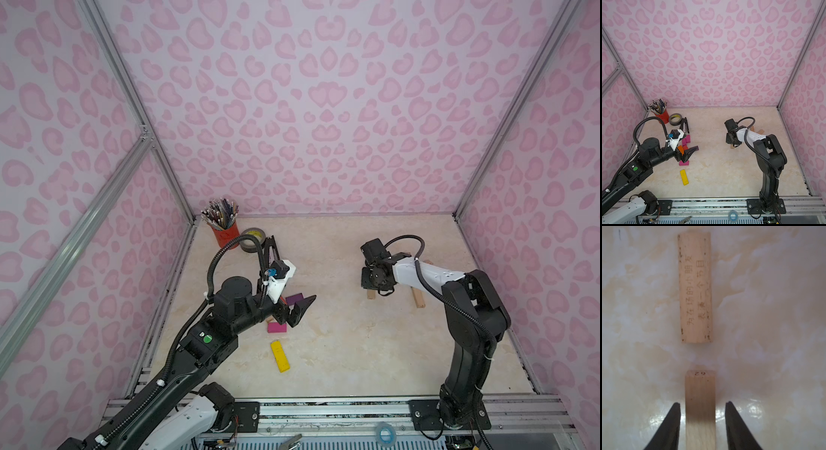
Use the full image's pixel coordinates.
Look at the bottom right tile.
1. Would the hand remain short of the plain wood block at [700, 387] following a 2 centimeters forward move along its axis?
No.
